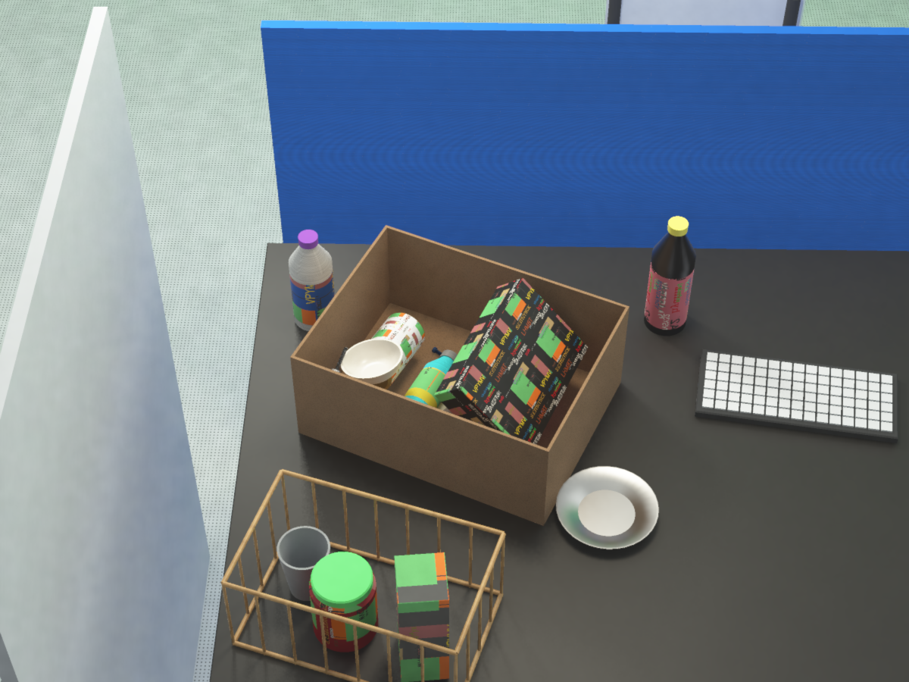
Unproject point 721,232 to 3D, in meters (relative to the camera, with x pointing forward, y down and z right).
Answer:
(3.046, -0.199, 0.489)

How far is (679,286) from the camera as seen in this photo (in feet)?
8.346

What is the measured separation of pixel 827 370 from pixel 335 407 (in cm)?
76.1

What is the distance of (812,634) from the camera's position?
2.256m

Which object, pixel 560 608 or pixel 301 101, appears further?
pixel 301 101

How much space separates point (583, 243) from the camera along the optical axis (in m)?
3.073

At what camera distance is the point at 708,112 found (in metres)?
2.837

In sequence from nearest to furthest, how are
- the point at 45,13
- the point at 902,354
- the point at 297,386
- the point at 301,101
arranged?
the point at 297,386 → the point at 902,354 → the point at 301,101 → the point at 45,13

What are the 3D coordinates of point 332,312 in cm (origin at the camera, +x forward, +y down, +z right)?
(245.1, -4.2, -17.9)

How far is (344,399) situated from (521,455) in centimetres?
27.7

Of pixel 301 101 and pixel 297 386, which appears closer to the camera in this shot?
pixel 297 386

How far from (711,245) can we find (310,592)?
4.003 ft

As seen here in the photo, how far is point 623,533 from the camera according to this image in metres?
2.361

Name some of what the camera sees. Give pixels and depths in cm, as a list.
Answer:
- plate (607, 507): 239.4 cm
- box (513, 364): 238.6 cm

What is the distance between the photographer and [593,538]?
2349mm

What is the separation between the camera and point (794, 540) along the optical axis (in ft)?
7.744

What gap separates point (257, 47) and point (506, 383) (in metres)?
2.478

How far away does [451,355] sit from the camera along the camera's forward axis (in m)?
2.499
